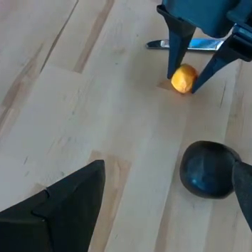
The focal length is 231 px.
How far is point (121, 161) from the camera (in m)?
0.238
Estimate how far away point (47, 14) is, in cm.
28.7
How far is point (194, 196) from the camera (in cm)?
23.4
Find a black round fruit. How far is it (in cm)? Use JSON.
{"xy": [207, 168], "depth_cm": 19.6}
